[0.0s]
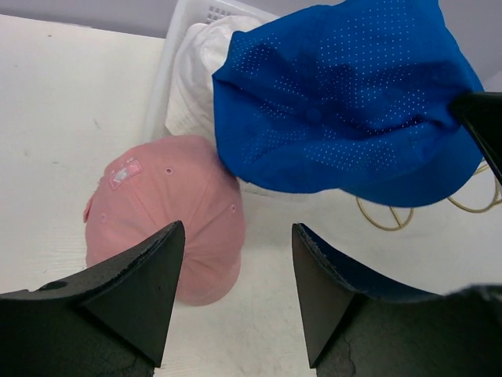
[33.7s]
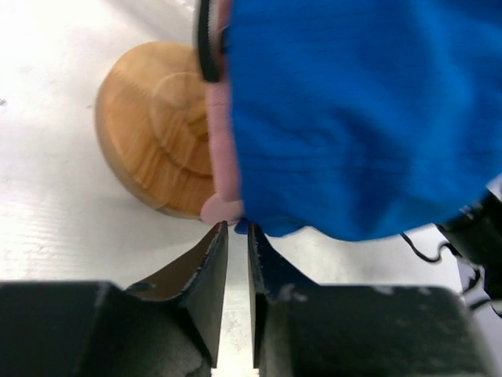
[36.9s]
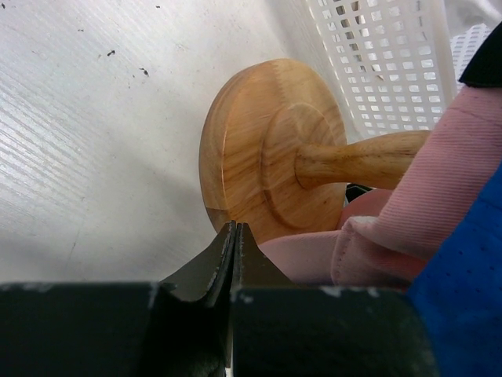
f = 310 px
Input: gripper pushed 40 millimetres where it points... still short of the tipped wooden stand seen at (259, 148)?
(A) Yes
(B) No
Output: (A) Yes
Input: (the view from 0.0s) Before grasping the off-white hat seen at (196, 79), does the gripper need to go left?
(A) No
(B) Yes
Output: (B) Yes
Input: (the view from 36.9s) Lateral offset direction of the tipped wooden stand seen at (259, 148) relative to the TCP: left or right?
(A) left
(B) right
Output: (B) right
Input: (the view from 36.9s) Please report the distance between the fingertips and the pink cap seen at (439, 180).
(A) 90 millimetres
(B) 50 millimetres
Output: (A) 90 millimetres
